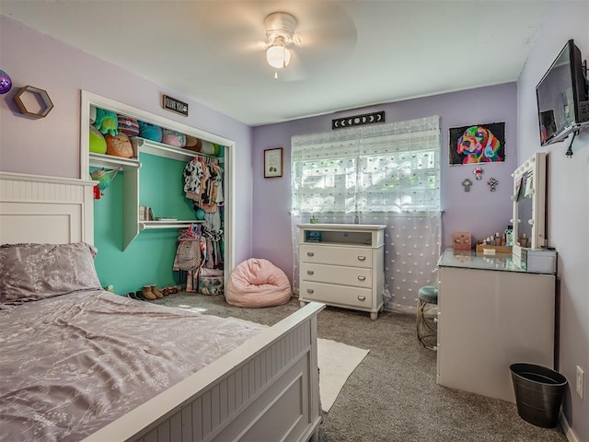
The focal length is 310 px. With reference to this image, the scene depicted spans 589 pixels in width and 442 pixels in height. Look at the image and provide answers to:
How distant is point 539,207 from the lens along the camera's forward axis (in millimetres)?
1975

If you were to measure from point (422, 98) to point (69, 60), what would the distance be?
3325 mm

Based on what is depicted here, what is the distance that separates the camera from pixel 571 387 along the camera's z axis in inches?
60.9

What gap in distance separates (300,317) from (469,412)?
1.23 meters

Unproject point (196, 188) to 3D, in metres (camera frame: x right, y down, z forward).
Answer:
(-1.40, -0.47, 4.37)

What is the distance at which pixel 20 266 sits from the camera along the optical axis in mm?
1771

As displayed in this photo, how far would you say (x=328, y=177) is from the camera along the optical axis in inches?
155

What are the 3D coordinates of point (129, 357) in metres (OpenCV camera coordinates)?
(-0.59, 0.49, 1.10)

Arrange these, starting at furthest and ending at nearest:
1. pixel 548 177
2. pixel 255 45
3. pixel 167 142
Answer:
pixel 167 142, pixel 255 45, pixel 548 177

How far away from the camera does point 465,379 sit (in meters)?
1.93

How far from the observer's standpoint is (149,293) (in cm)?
389

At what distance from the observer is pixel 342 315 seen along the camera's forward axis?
339cm

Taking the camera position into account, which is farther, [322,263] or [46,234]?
[322,263]

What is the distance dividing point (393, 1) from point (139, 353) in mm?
2312

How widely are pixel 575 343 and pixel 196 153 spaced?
4.24 m

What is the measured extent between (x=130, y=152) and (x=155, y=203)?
2.85ft

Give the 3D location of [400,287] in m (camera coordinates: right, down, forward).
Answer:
(1.21, 0.76, 3.49)

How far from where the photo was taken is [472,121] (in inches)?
124

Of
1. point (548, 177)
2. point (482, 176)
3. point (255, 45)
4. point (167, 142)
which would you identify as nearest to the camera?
point (548, 177)

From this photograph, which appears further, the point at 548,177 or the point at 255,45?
the point at 255,45

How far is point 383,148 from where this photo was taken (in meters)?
3.58

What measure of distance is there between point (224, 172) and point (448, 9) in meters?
3.23

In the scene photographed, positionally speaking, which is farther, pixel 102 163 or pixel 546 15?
pixel 102 163
